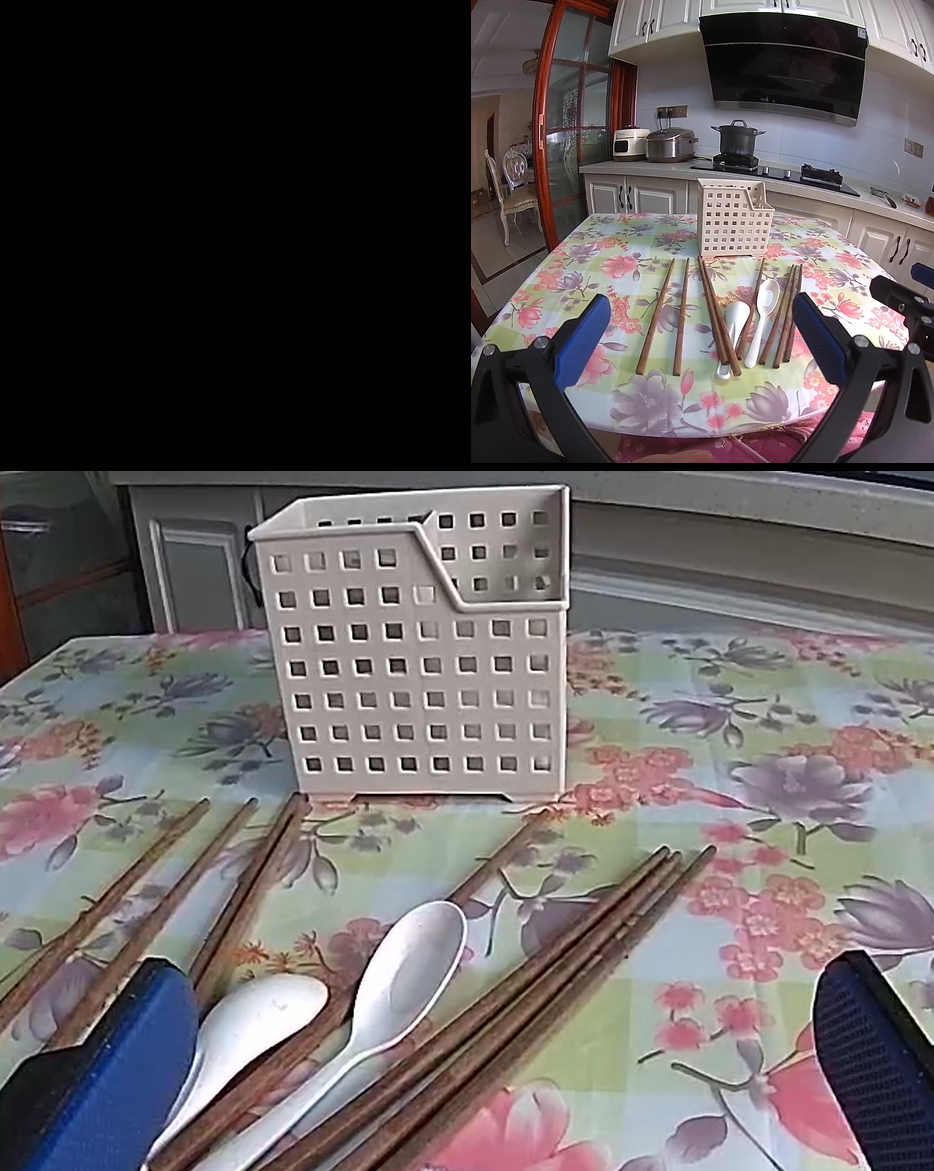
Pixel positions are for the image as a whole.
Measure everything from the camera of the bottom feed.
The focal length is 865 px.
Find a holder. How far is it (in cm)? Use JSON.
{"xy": [425, 646], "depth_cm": 40.8}
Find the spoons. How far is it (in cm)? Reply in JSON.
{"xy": [383, 989], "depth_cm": 31.2}
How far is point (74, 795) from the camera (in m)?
0.475
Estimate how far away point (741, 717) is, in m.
0.529
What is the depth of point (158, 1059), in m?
0.101
